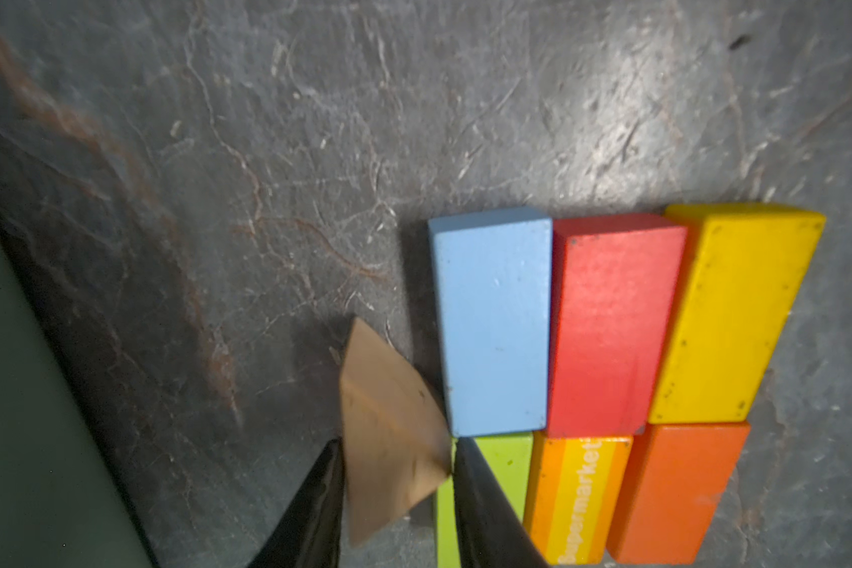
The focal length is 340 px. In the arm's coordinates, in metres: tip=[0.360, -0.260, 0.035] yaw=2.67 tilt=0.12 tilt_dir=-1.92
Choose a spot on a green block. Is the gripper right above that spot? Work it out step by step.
Green block: at (506, 463)
Spot straight below the gripper: (398, 460)
Offset right in the picture ≈ 0.033 m
Offset up in the picture ≈ -0.010 m
Picture right, in the arm's axes = (cos(yaw), sin(yaw)) = (cos(2.67), sin(2.67)) = (-0.891, 0.454)
Picture up, in the arm's axes = (-sin(yaw), cos(yaw)) = (-0.454, -0.891)
Move = offset right × picture right + offset up × picture up = 0.033 × (-0.891, 0.454) + (-0.010) × (-0.454, -0.891) = (-0.025, 0.024) m
Target = tip + move = (0.360, -0.260) + (-0.025, 0.024) = (0.335, -0.236) m
Distance to move = √((-0.025)² + 0.024²) = 0.035 m
Lined up (within 0.02 m)? 0.035 ≥ 0.02, so no
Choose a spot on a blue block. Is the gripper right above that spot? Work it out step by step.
Blue block: at (490, 316)
Spot straight below the gripper: (398, 460)
Offset right in the picture ≈ 0.024 m
Offset up in the picture ≈ 0.038 m
Picture right, in the arm's axes = (cos(yaw), sin(yaw)) = (cos(2.67), sin(2.67)) = (-0.891, 0.454)
Picture up, in the arm's axes = (-sin(yaw), cos(yaw)) = (-0.454, -0.891)
Move = offset right × picture right + offset up × picture up = 0.024 × (-0.891, 0.454) + 0.038 × (-0.454, -0.891) = (-0.039, -0.023) m
Target = tip + move = (0.360, -0.260) + (-0.039, -0.023) = (0.321, -0.283) m
Distance to move = √((-0.039)² + (-0.023)²) = 0.045 m
Lined up (within 0.02 m)? 0.045 ≥ 0.02, so no
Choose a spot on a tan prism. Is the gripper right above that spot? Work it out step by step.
Tan prism: at (381, 395)
Spot straight below the gripper: (398, 460)
Offset right in the picture ≈ -0.005 m
Offset up in the picture ≈ 0.019 m
Picture right, in the arm's axes = (cos(yaw), sin(yaw)) = (cos(2.67), sin(2.67)) = (-0.891, 0.454)
Picture up, in the arm's axes = (-sin(yaw), cos(yaw)) = (-0.454, -0.891)
Move = offset right × picture right + offset up × picture up = -0.005 × (-0.891, 0.454) + 0.019 × (-0.454, -0.891) = (-0.004, -0.019) m
Target = tip + move = (0.360, -0.260) + (-0.004, -0.019) = (0.356, -0.279) m
Distance to move = √((-0.004)² + (-0.019)²) = 0.019 m
Lined up (within 0.02 m)? 0.019 < 0.02, so yes
